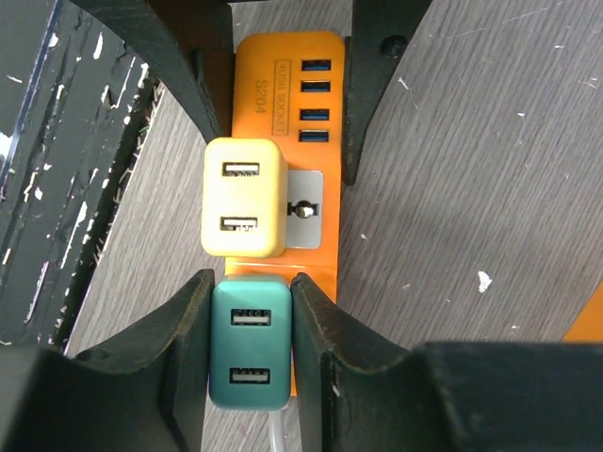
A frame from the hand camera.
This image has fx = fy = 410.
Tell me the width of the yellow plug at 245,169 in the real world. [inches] 1.1 inches
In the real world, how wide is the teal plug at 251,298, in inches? 0.9 inches
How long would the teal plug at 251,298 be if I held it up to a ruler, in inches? 1.6 inches
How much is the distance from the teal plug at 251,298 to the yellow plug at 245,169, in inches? 1.6 inches
